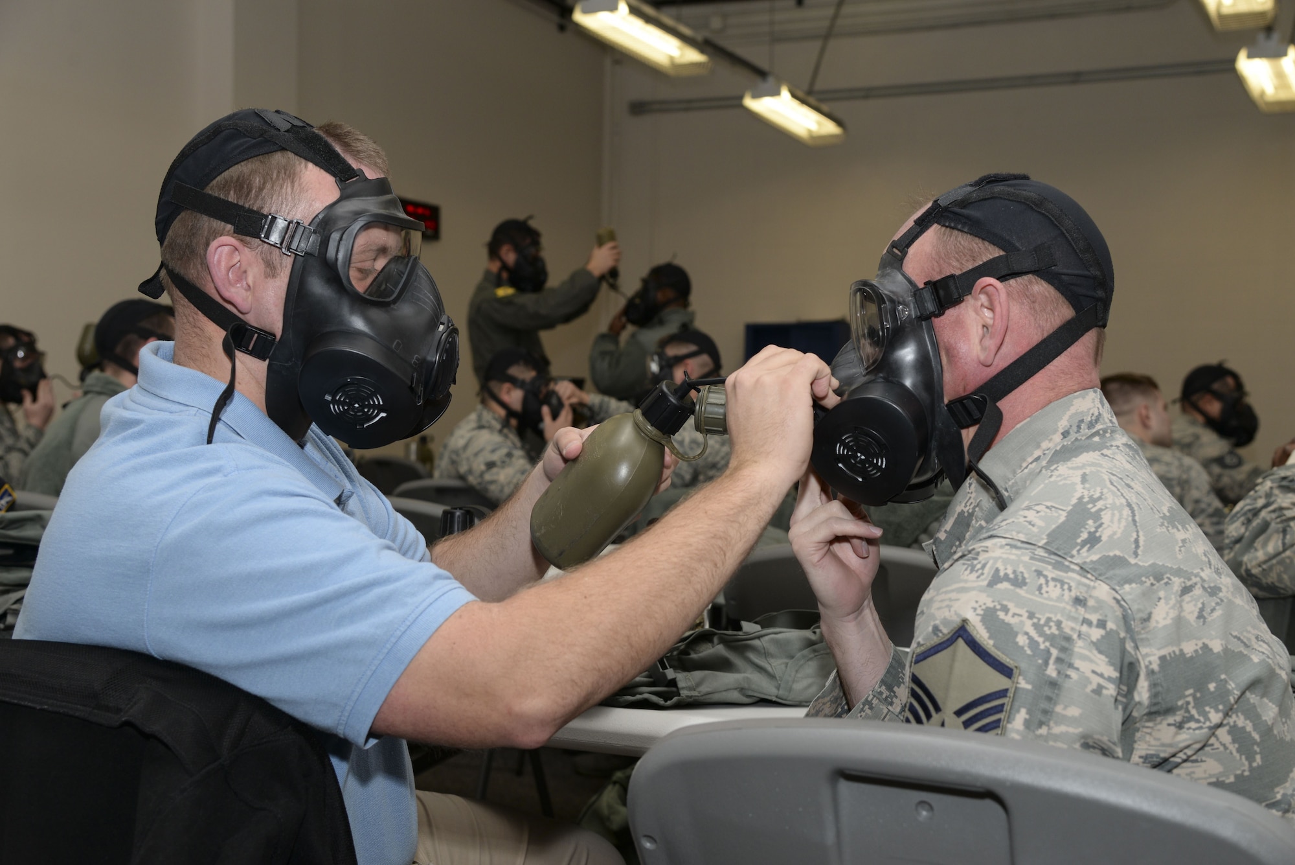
the camouflage uniform sleeve @ column 1025, row 650 to the gas mask lens @ column 866, row 322 straight line: 44 centimetres
the carrying bag on table @ column 734, row 670 to the gas mask with hose @ column 331, row 293 straight line: 62 centimetres
the chair backrest @ column 794, row 591 to pixel column 991, row 716 straight line: 87 centimetres
